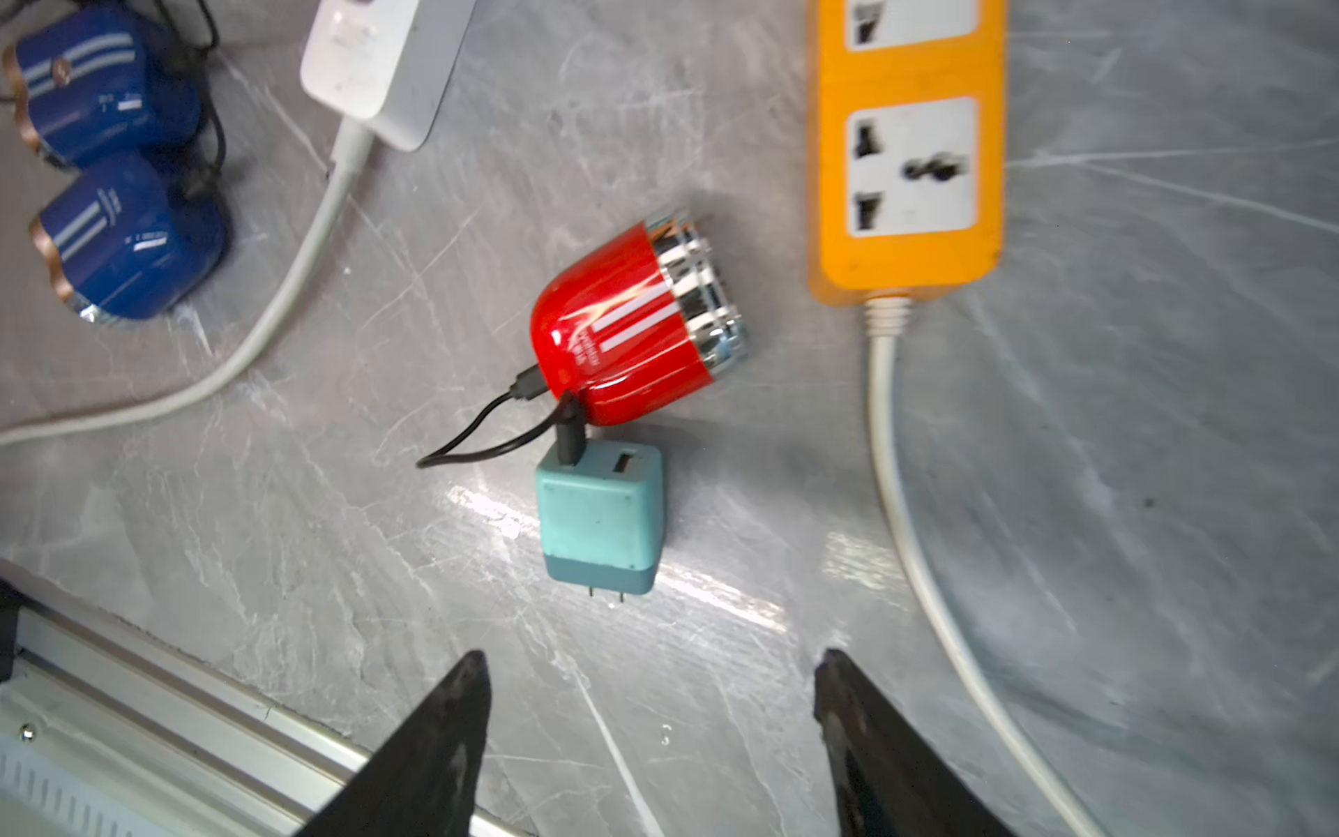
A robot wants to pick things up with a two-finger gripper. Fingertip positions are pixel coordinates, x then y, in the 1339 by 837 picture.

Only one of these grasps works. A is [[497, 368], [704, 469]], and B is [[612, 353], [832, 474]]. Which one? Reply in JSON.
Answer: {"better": "A", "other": "finger_hits_object"}

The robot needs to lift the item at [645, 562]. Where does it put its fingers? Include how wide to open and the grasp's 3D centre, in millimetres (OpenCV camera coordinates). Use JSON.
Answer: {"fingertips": [[515, 338], [722, 427]], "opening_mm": 87, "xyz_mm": [-15, -10, 179]}

